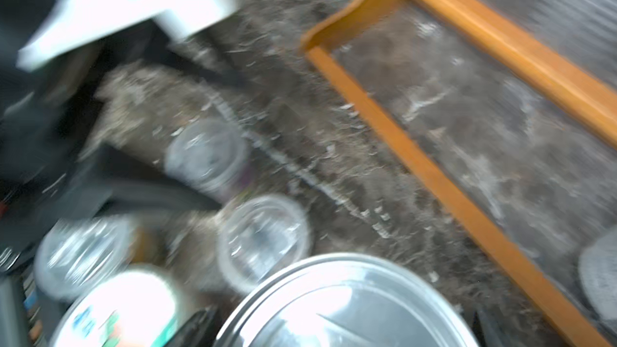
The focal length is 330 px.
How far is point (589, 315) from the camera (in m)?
0.261
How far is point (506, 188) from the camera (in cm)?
32.4
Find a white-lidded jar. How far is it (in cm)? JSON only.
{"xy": [208, 153], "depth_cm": 29.8}
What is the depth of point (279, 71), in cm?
41.9
